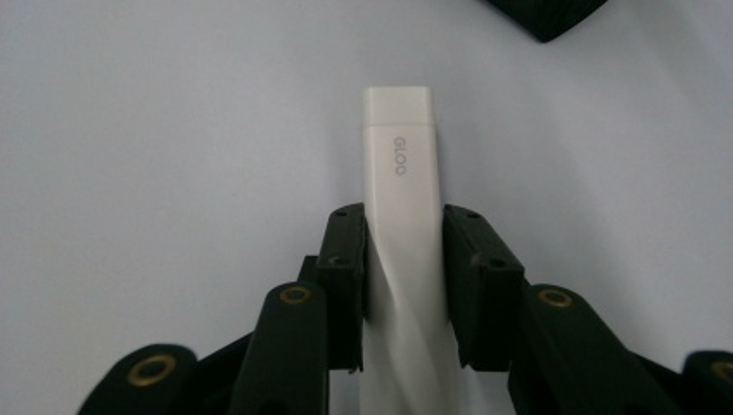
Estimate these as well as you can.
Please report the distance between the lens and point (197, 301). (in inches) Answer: 4.3
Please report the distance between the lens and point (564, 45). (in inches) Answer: 5.1
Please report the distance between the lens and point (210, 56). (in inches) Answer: 4.9
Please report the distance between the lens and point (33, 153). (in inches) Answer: 4.6
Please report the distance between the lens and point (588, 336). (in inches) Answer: 2.3
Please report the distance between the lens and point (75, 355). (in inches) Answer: 4.1
